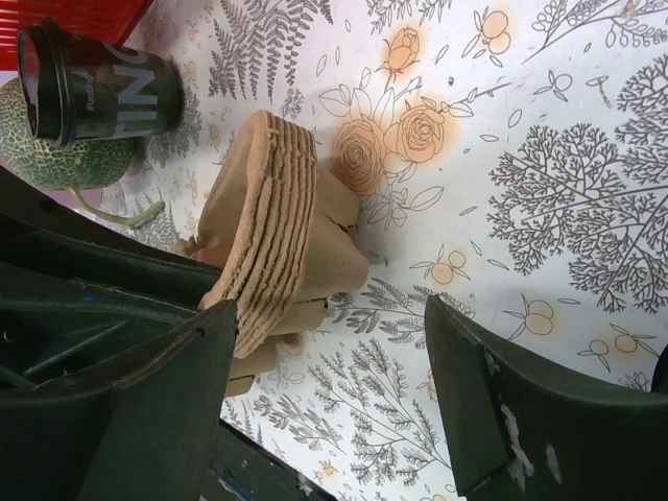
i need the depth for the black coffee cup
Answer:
Approximately 289 mm
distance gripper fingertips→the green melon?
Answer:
Approximately 341 mm
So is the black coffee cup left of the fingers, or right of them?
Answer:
Left
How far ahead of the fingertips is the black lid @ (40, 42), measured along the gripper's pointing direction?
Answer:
Approximately 201 mm
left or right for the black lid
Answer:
Left
